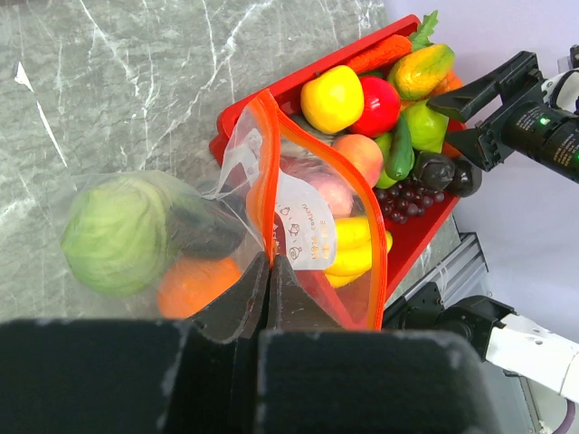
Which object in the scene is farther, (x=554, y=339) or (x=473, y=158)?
(x=473, y=158)

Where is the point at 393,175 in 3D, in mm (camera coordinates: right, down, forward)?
(142, -59, 480)

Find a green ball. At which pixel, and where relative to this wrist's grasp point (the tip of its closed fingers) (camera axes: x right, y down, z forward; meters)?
(113,231), offset (-0.123, -0.009, 0.110)

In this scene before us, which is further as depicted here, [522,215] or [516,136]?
[522,215]

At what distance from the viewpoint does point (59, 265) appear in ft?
1.032

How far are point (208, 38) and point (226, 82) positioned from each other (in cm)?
5.6

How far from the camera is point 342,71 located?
1.347 feet

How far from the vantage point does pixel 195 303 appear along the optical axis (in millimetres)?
288

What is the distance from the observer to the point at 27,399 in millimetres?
29

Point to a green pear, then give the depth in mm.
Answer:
[425, 125], 494 mm

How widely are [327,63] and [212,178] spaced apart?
0.650 ft

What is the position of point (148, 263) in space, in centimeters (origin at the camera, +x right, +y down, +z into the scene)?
(-10.9, 3.5, 27.7)

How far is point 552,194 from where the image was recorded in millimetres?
607

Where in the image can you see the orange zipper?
(272, 173)

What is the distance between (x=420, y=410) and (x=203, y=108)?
1.402 feet

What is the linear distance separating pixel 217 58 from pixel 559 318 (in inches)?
30.33

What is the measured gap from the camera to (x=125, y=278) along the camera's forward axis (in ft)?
0.884

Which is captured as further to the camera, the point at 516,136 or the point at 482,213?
the point at 482,213

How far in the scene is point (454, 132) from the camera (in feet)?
1.630

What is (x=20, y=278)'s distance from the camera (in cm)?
29.7
